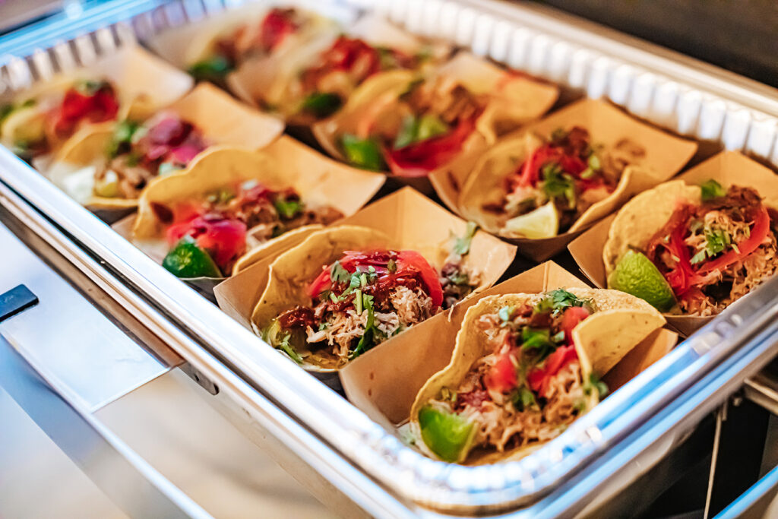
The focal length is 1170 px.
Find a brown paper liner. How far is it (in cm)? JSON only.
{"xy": [438, 333], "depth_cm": 49.0}
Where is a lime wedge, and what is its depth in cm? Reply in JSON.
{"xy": [642, 281], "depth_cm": 50.5}
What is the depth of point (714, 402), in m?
0.42
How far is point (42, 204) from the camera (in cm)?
53.4
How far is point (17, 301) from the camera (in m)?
0.51
